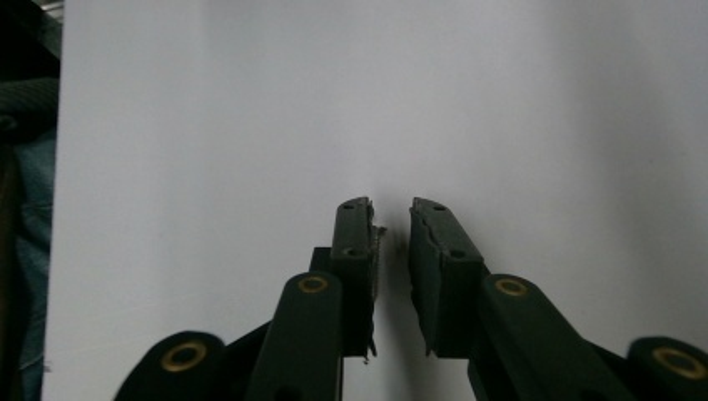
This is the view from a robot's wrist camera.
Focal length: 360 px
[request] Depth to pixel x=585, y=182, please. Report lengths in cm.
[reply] Looks like 11.1 cm.
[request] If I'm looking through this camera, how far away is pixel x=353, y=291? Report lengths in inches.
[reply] 2.8 in, roughly.
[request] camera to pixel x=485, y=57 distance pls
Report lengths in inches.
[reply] Estimated at 5.0 in.
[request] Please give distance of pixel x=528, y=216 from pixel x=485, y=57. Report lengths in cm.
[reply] It's about 5.8 cm.
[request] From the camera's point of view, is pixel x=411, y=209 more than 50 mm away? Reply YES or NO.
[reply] YES
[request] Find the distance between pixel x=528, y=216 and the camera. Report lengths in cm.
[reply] Looks like 11.2 cm.
